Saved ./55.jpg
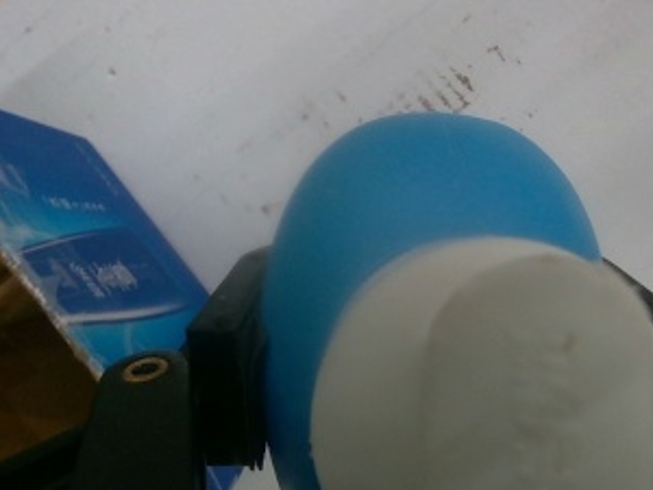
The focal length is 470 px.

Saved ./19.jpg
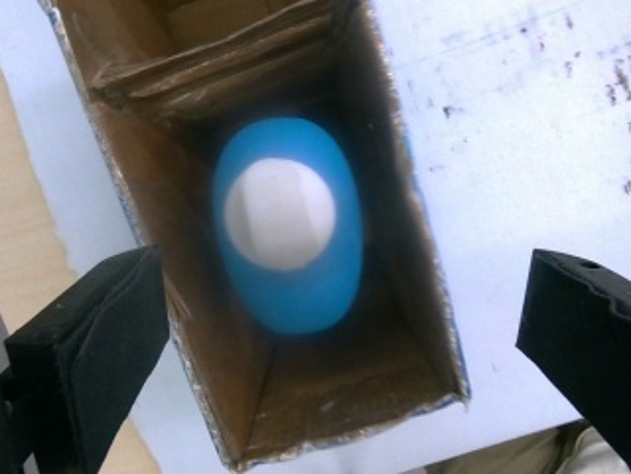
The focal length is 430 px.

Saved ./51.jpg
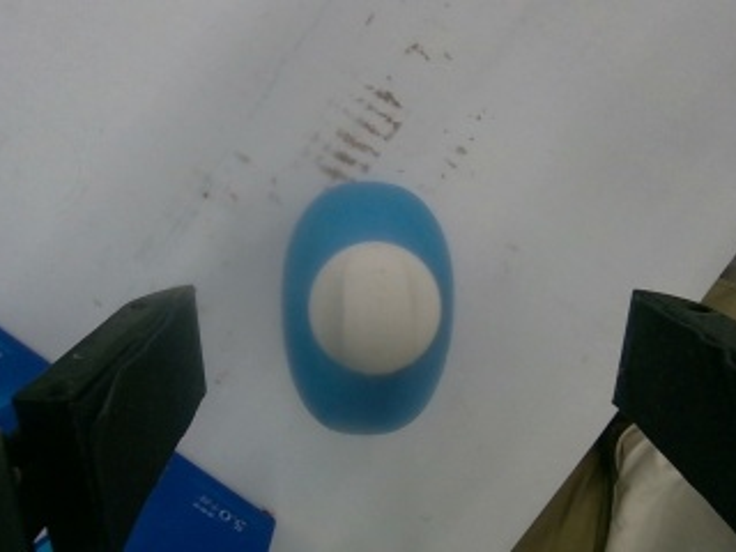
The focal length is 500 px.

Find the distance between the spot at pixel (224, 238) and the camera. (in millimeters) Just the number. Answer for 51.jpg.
304

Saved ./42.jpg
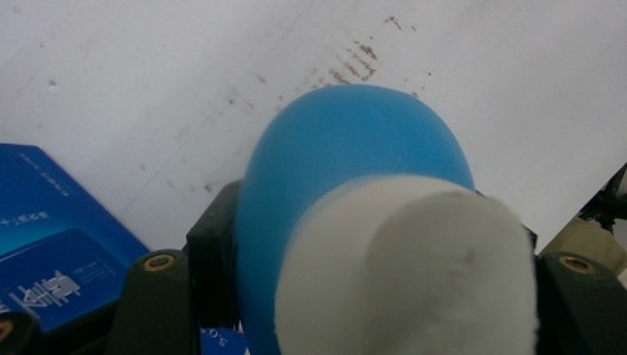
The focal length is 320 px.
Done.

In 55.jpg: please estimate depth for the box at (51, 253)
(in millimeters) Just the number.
234

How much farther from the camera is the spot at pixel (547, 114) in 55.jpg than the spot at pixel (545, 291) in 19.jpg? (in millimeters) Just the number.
260

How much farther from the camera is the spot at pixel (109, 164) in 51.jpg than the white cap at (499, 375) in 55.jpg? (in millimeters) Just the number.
244

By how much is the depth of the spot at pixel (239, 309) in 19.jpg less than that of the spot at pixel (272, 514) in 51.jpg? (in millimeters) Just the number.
83

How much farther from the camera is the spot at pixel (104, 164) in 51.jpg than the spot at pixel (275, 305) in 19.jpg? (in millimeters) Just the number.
141

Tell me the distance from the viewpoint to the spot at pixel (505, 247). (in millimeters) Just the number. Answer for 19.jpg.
322

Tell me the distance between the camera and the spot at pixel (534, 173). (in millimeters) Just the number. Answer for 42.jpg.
288

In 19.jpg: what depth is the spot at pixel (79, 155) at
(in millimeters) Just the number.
319

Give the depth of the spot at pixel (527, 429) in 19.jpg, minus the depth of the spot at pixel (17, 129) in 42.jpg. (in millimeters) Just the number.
72

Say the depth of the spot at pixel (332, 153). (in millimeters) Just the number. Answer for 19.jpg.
150

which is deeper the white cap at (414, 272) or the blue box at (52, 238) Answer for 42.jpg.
blue box

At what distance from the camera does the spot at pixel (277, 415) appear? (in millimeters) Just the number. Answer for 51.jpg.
313

